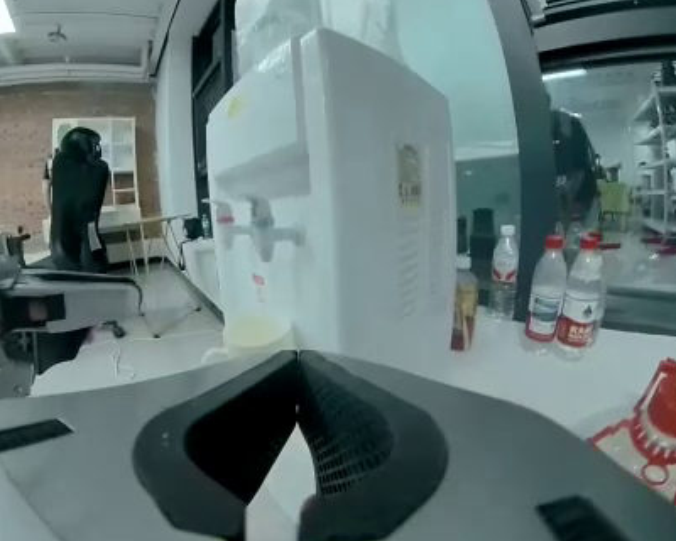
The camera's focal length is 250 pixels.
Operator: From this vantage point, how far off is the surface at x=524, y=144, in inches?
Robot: Roughly 18.8 in.
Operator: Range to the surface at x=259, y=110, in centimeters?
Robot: Roughly 22.0 cm.
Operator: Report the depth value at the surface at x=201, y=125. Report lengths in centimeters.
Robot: Roughly 196.5 cm.
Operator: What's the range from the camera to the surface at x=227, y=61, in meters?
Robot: Roughly 1.333 m.
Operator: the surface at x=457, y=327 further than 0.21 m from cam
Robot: Yes.
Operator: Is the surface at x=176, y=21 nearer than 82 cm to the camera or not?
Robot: No.
